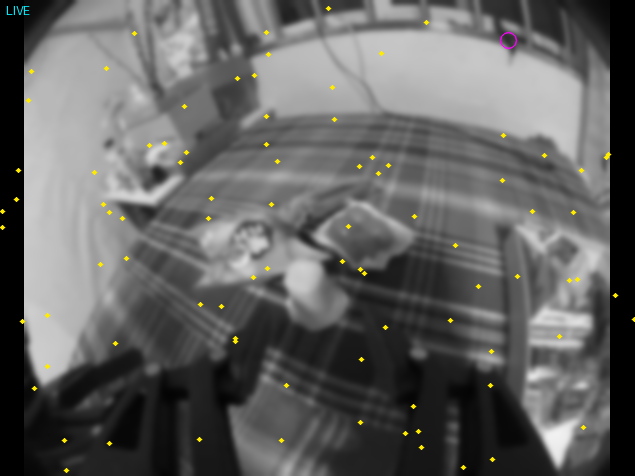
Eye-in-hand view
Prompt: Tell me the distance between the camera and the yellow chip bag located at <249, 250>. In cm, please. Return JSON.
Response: {"result_cm": 16.3}

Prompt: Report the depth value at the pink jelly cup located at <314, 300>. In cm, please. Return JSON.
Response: {"result_cm": 14.1}

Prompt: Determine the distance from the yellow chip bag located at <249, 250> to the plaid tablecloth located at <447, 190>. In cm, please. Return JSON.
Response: {"result_cm": 21.7}

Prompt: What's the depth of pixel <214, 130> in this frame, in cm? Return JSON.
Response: {"result_cm": 49.2}

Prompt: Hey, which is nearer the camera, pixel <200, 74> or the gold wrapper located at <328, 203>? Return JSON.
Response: {"result": "gold wrapper located at <328, 203>"}

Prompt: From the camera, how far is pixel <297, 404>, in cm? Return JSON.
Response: {"result_cm": 12.4}

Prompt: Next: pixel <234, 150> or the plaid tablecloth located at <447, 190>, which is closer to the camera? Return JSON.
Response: {"result": "plaid tablecloth located at <447, 190>"}

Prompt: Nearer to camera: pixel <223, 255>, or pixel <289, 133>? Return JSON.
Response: {"result": "pixel <223, 255>"}

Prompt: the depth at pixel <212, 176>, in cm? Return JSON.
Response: {"result_cm": 37.3}

